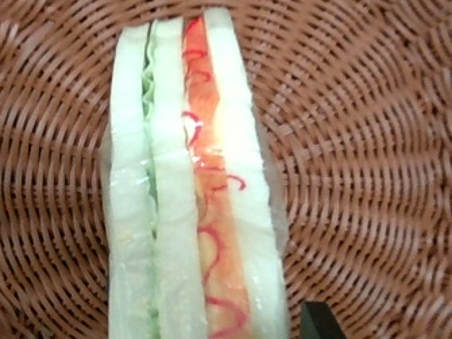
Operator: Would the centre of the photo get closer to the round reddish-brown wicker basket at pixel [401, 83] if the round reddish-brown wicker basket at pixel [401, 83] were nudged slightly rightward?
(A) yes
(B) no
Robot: (B)
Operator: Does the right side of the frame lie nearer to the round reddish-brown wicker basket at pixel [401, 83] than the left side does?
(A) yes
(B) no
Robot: (A)
